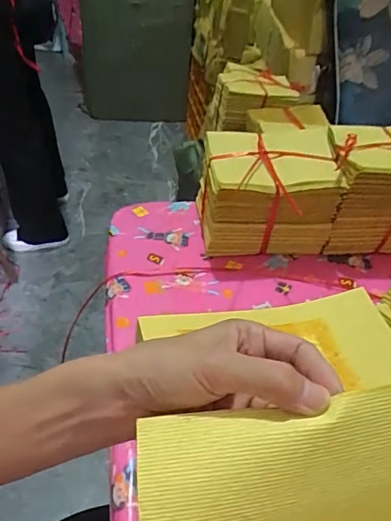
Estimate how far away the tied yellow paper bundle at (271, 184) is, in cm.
64.8
